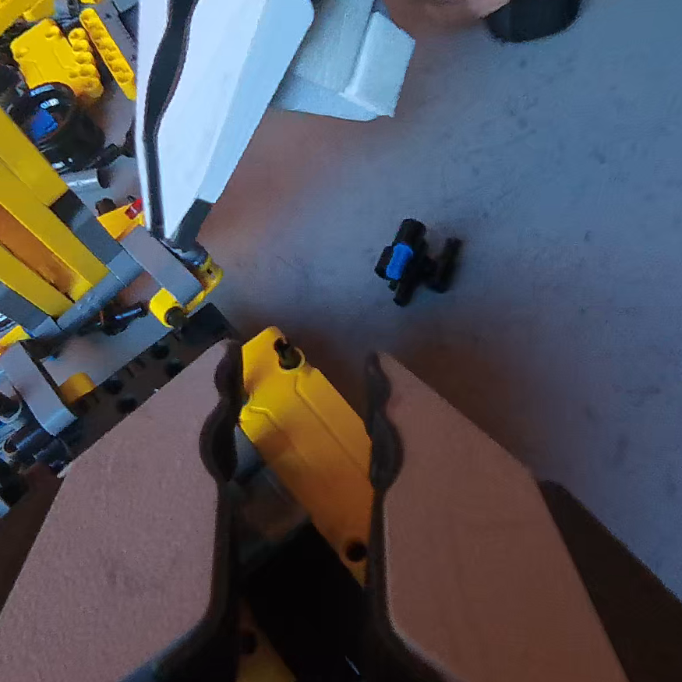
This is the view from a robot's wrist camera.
Let me check the distance from the yellow block at (308,426) to the small black-blue connector at (416,261). Reply in plain English. ~65 millimetres
Would the grey table at (611,394) be more than 110 millimetres from the camera in this shot? (yes/no) yes
Pixel (4,155) closer than 60 millimetres to the lens? (yes/no) no
Estimate, in the real 3D scene, the distance from the grey table at (611,394) to pixel (36,259). Reply in plain English. Close to 165 millimetres.
What's farther from the viewpoint: the half-built brick model at (11,217) or the small black-blue connector at (416,261)? Reply in plain English. The farther one is the small black-blue connector.
Depth comparison between the yellow block at (308,426) and pixel (200,440): which is farther? Reply in plain English. The yellow block at (308,426) is the more distant one.
what depth is pixel (407,243) at
Reply in plain English. Approximately 180 millimetres.
